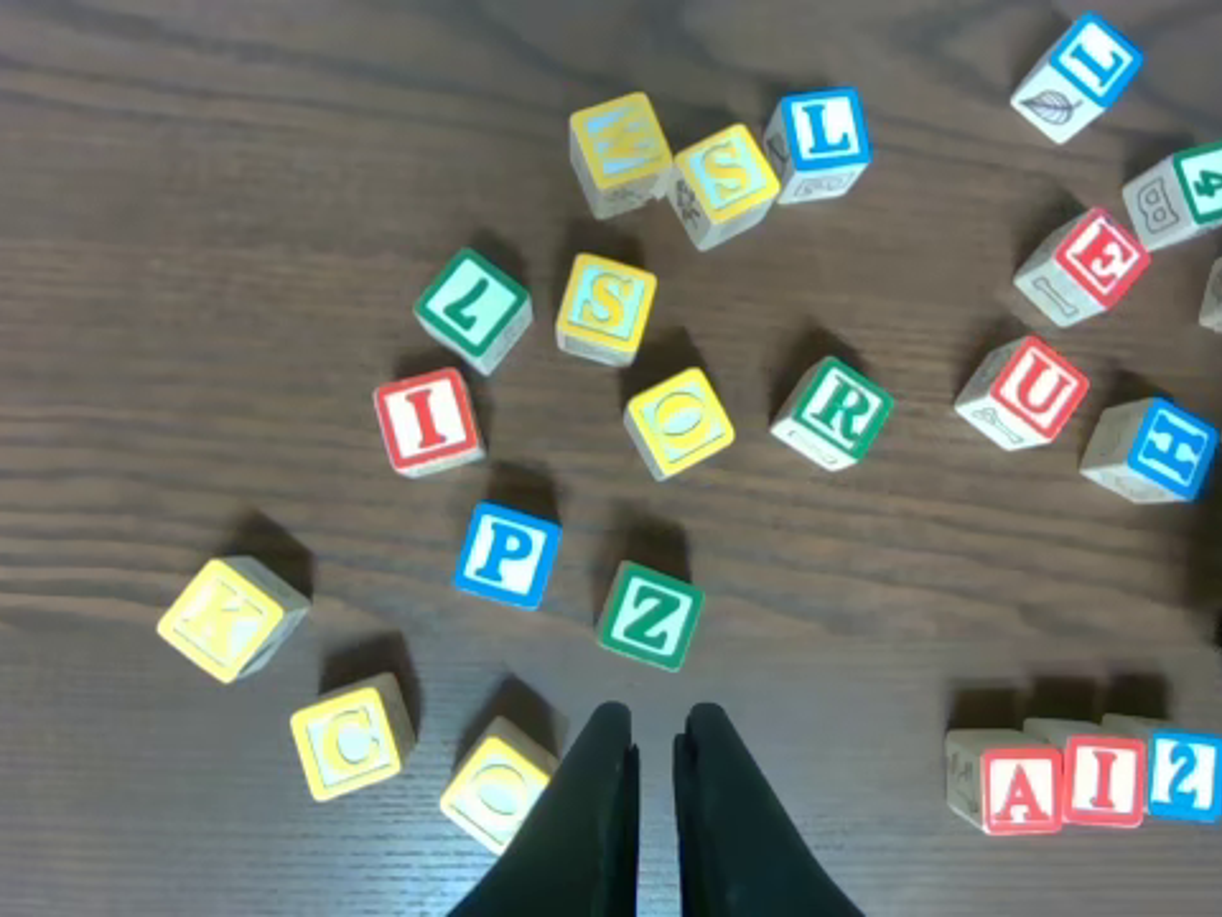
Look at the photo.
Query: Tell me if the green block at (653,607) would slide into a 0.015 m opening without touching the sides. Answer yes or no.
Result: no
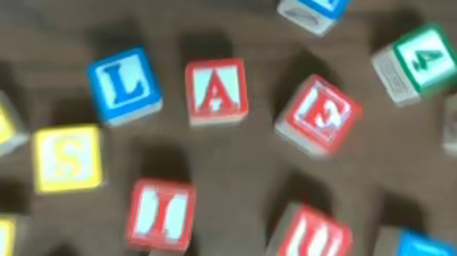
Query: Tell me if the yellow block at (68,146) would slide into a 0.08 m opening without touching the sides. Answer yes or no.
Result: yes
